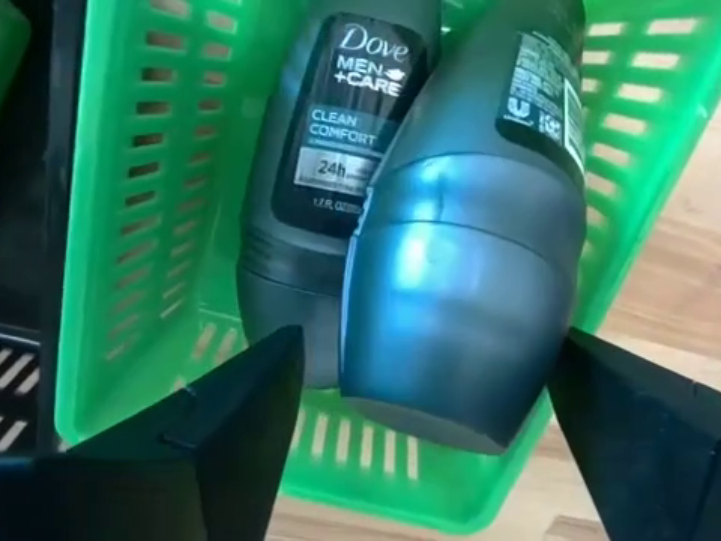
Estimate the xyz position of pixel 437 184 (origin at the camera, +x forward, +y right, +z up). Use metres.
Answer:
(0.085, 0.014, 0.015)

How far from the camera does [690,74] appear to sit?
0.298ft

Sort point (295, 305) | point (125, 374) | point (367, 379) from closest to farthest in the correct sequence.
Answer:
point (367, 379), point (295, 305), point (125, 374)

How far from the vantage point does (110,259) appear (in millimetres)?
117

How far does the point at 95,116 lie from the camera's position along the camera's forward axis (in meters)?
0.097

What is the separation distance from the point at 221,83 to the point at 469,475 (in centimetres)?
13.0

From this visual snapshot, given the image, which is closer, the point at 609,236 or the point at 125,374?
the point at 609,236

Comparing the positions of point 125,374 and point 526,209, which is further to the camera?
point 125,374

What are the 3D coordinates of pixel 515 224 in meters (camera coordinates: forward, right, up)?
(0.083, 0.027, 0.008)

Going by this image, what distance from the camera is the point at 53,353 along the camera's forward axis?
0.121 meters

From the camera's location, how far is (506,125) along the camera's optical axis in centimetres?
8.7

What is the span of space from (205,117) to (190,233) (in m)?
0.035

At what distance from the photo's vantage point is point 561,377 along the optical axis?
0.105 metres

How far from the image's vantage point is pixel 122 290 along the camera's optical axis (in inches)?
4.98

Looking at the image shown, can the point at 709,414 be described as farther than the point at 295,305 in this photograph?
No

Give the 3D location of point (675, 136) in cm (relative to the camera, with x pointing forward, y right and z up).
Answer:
(9.1, 6.1, 2.6)

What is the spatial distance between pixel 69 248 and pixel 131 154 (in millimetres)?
24

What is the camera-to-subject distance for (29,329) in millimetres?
176

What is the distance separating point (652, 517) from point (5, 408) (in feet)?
0.570

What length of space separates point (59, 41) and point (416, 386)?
91 millimetres

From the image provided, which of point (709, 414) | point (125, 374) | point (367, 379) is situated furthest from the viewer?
point (125, 374)

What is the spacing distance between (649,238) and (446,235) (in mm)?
113

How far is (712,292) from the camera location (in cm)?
16.6
